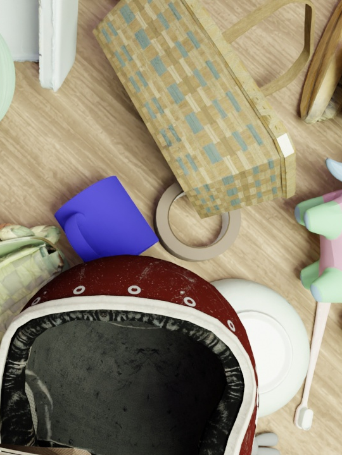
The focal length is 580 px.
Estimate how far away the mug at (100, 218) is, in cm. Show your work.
Edges: (91, 184), (139, 254)
Actual span ~ 8.9 cm
Span in the image = sqrt((139 - 91)**2 + (254 - 184)**2) = 85 px
Depth = focal length * actual span / span in the image = 580 * 8.9 / 85 = 60.7 cm
